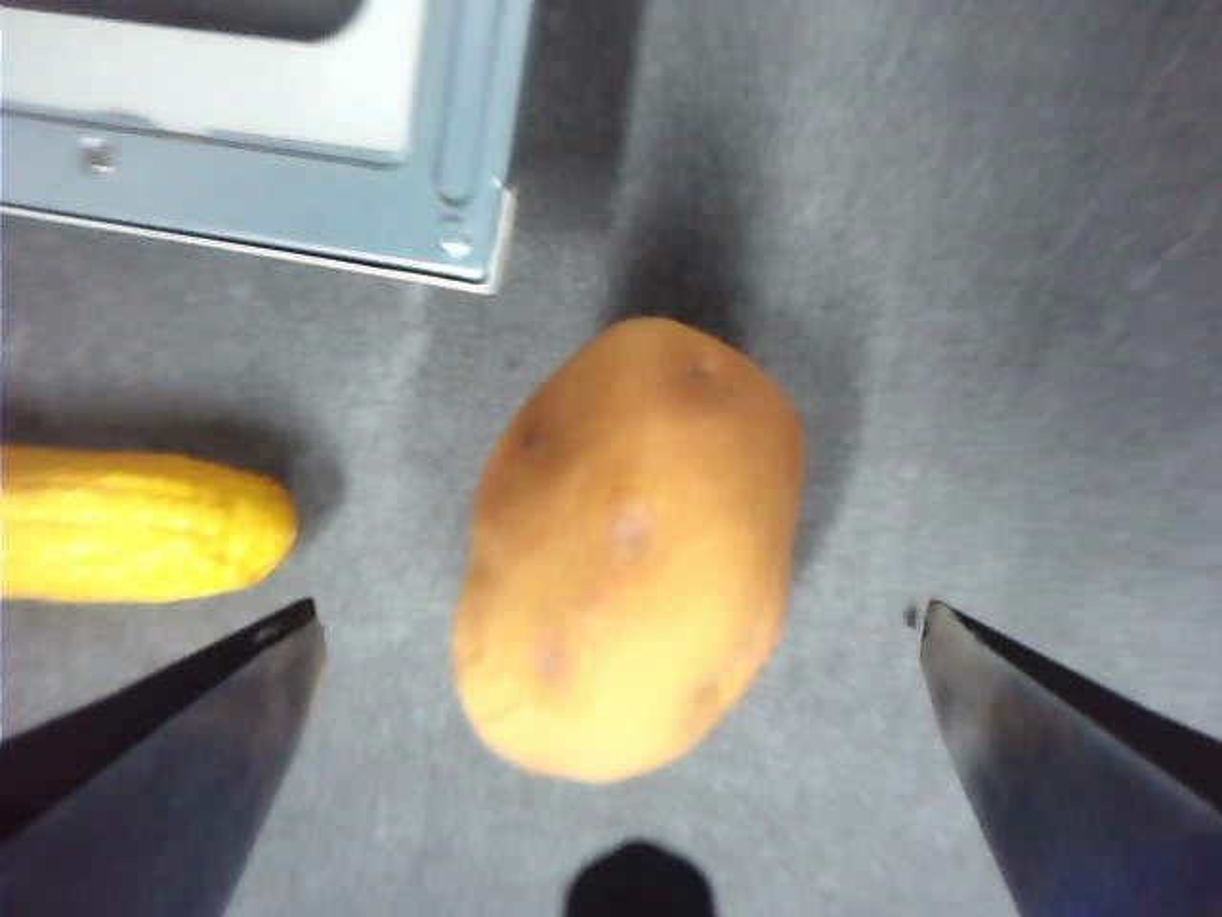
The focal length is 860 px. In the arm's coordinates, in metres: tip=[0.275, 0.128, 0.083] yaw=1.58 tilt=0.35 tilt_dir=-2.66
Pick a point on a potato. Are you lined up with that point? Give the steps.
Potato: at (621, 610)
Spot straight below the gripper: (644, 593)
Offset right in the image ≈ -0.004 m
Offset up in the image ≈ -0.003 m
Image right, in the arm's axes = (cos(yaw), sin(yaw)) = (cos(1.58), sin(1.58)) = (-0.009, 1.000)
Image up, in the arm's axes = (-sin(yaw), cos(yaw)) = (-1.000, -0.009)
Move = offset right · image right + offset up · image up = -0.004 · (-0.009, 1.000) + (-0.003) · (-1.000, -0.009) = (0.003, -0.004) m
New position = tip + move = (0.275, 0.128) + (0.003, -0.004) = (0.278, 0.124) m
Distance to move = √(0.003² + (-0.004)²) = 0.005 m
Lined up (within 0.02 m)? 0.005 < 0.02, so yes
